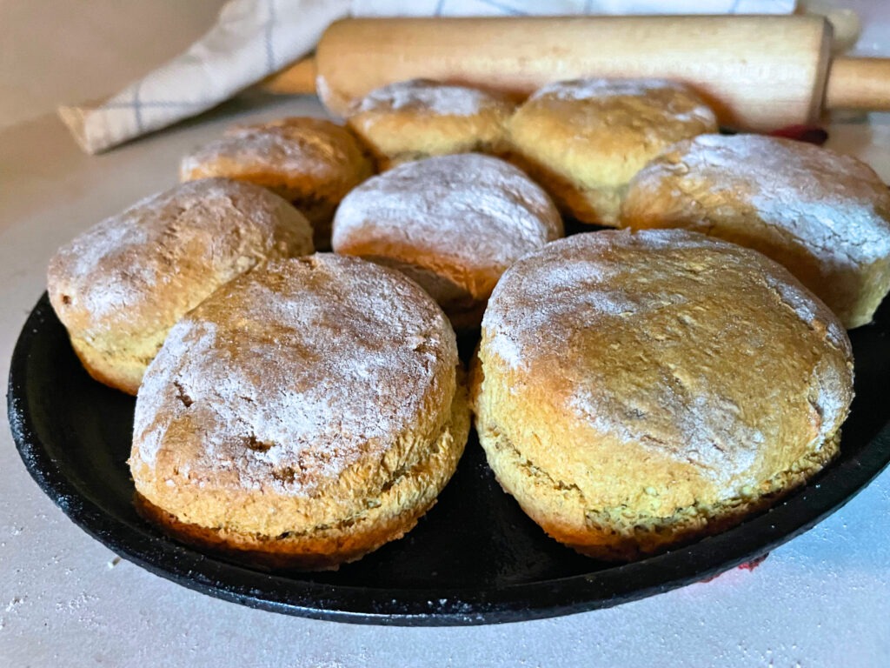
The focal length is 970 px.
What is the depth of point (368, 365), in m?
0.200
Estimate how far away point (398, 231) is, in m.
0.252
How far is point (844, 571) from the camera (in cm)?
20.5
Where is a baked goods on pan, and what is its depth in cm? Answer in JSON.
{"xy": [656, 387], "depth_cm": 18.6}
